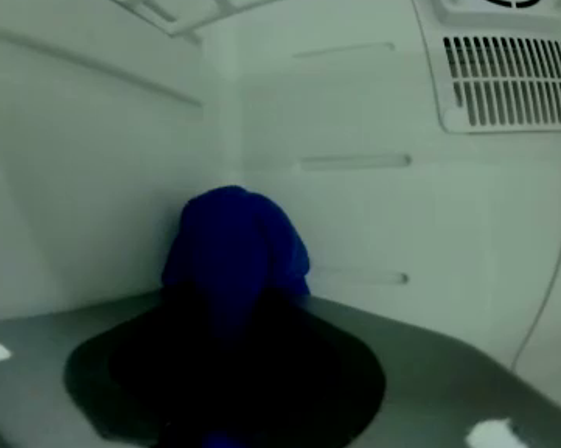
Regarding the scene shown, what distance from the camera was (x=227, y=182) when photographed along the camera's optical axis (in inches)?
5.30

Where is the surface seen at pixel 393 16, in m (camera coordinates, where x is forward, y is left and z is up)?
(0.092, -0.067, 0.104)

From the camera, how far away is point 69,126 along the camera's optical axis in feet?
0.15

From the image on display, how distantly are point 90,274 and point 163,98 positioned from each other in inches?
3.01

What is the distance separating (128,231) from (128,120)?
0.136 feet

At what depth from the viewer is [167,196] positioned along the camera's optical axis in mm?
94

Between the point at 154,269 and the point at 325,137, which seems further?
the point at 325,137

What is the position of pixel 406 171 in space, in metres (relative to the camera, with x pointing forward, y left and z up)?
(0.112, -0.063, 0.023)

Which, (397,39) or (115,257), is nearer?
(115,257)

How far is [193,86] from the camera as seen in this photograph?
100mm

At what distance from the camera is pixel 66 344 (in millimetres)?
43

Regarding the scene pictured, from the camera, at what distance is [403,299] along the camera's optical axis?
0.12 meters

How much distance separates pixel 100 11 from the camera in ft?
0.14

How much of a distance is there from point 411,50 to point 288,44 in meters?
0.07

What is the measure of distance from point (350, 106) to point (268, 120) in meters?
0.04

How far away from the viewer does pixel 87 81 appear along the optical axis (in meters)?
0.05

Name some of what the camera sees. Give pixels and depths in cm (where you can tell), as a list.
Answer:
- blue cloth [235, 251]: 9.4 cm
- fan vent [499, 41]
